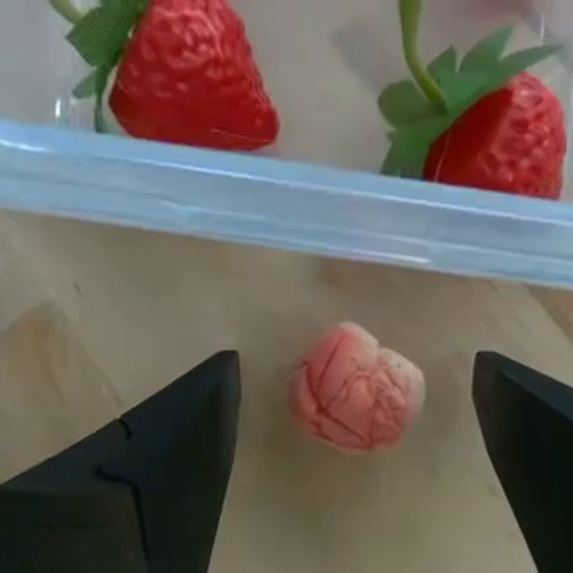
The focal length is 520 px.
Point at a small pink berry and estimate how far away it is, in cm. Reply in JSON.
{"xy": [357, 405], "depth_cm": 9.2}
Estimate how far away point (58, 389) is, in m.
0.111
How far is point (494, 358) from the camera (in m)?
0.102
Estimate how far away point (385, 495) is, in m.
0.112
